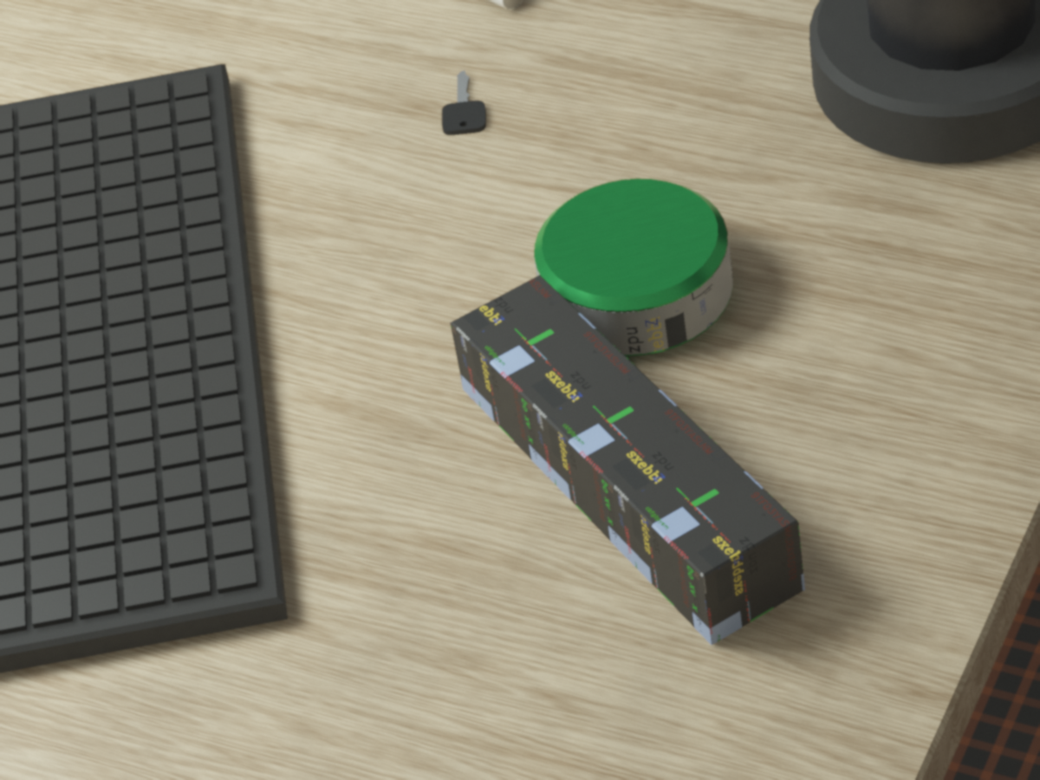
Q1. Tell me the distance between the camera and the surface at x=250, y=425. Roughly is fine.
A1. about 1.3 m

Q2. distance camera the surface at x=217, y=562
Roughly is fine.
A2. about 1.3 m

Q3. From the camera, how far is the box located at x=630, y=459? Roughly is fine.
A3. about 1.2 m

Q4. i need the depth for the can located at x=639, y=262
Roughly is fine.
A4. about 1.3 m

Q5. Find the distance between the surface at x=679, y=334 and the camera. Roughly is fine.
A5. about 1.3 m

Q6. What distance separates the surface at x=119, y=367 from the camera? Roughly is fine.
A6. about 1.3 m

Q7. camera to the keyboard located at x=129, y=375 distance pls
Roughly is fine.
A7. about 1.3 m

Q8. Looking at this photo, what's the depth of the key located at x=464, y=112? Roughly is fine.
A8. about 1.5 m

